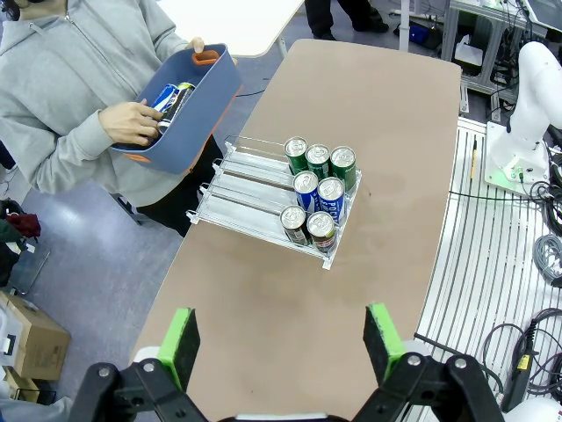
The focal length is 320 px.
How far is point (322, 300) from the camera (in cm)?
65.8
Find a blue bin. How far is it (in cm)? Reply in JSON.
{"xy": [212, 70], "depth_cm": 57.3}
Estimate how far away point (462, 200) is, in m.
0.808
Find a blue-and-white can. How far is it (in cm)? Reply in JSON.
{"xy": [330, 188], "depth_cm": 60.3}
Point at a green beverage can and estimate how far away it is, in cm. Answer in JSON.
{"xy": [319, 153], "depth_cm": 64.3}
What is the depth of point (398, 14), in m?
2.419
